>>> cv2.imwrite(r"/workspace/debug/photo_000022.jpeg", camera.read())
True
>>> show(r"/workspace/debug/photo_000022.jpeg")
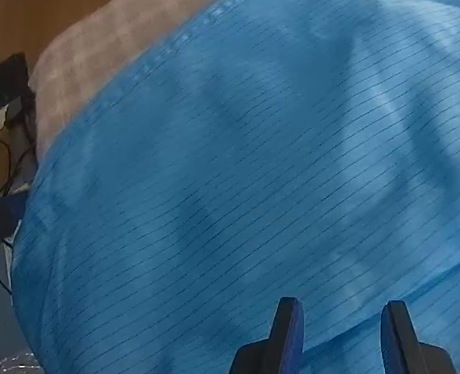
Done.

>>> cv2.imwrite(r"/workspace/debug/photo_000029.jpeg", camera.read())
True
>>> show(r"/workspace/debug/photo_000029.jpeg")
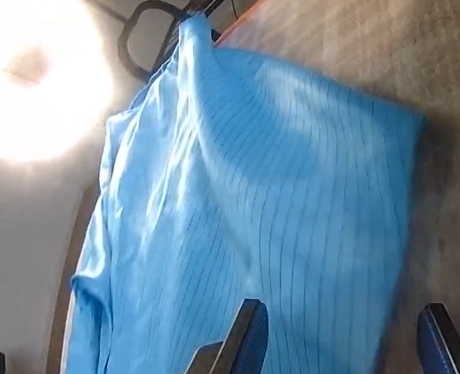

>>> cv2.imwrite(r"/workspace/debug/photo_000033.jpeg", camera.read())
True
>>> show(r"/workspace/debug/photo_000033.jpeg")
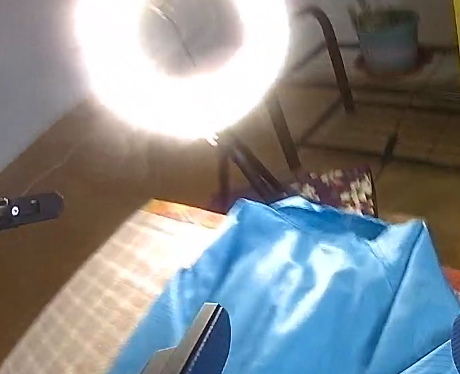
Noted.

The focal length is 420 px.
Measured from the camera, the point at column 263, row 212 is 0.470 m away.
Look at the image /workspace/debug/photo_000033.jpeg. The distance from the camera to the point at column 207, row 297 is 0.422 m.
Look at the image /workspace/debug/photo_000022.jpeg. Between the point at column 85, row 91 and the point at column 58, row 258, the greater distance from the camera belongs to the point at column 85, row 91.
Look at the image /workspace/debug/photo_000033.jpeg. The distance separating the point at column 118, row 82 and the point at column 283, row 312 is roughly 0.420 m.
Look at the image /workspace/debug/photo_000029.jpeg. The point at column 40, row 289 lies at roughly 2.479 m from the camera.
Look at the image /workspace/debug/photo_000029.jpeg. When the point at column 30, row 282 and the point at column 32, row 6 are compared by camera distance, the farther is the point at column 30, row 282.
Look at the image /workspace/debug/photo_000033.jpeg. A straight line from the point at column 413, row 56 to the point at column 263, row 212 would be 0.635 m long.
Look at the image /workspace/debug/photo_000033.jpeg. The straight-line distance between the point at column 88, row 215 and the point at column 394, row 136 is 1.047 m.
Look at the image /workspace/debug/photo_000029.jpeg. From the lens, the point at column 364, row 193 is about 0.153 m away.
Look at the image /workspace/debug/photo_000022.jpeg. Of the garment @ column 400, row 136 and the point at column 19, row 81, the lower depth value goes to the garment @ column 400, row 136.
